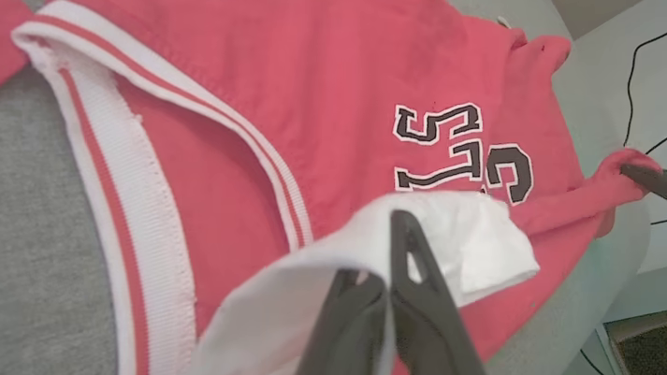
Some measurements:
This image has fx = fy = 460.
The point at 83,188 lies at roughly 13.4 cm from the camera.
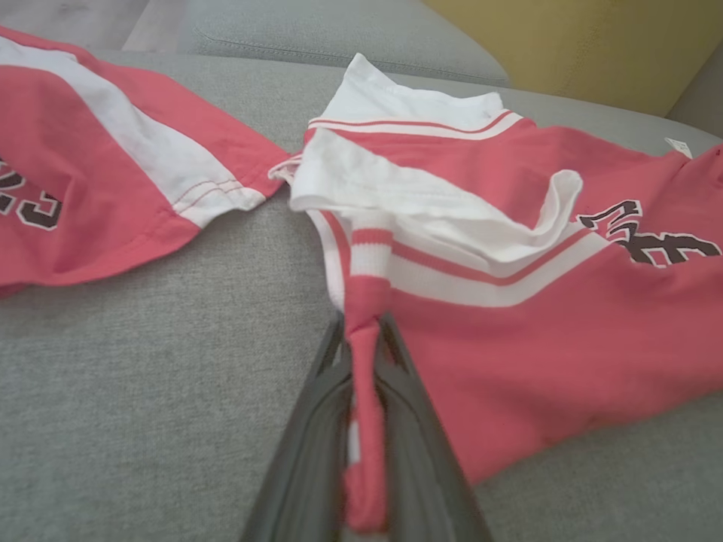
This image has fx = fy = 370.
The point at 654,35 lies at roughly 54.2 cm from the camera.
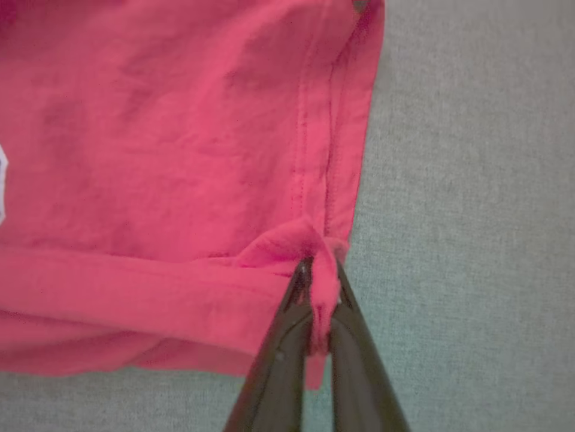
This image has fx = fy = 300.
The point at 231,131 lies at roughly 13.3 cm from the camera.
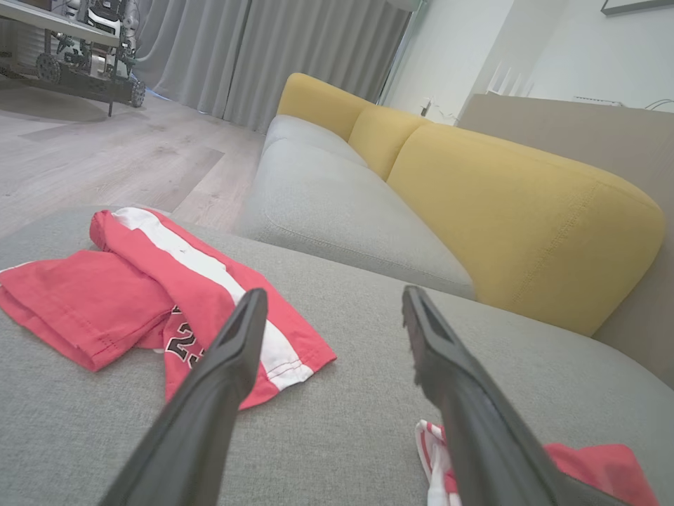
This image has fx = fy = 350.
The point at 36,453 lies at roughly 18.1 cm from the camera.
